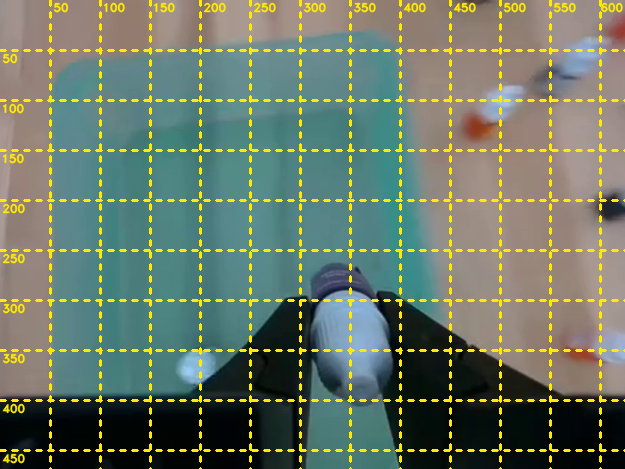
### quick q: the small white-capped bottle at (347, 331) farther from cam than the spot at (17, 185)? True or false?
False.

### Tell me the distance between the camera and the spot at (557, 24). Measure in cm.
31.5

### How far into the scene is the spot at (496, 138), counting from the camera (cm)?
29.4

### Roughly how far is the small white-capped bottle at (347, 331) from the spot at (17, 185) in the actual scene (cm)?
28.6

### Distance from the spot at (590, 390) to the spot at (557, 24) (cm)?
25.7

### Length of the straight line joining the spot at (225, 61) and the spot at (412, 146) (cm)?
13.5

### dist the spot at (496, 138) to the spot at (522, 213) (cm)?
5.4

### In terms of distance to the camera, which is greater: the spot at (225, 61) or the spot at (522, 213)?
spot at (522, 213)

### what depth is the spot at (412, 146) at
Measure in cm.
29.0

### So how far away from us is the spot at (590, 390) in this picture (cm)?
26.2

